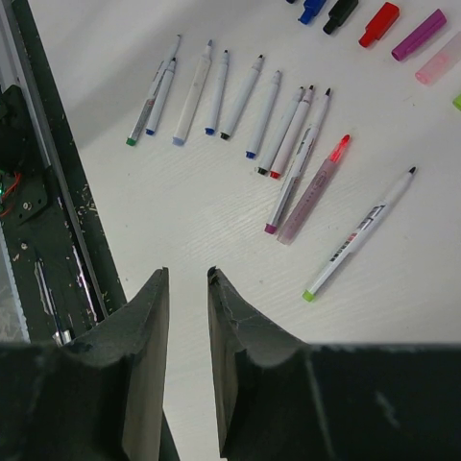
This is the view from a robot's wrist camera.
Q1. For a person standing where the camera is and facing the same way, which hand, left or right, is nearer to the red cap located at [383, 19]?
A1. right

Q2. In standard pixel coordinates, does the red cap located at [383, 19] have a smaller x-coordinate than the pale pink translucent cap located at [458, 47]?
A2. yes

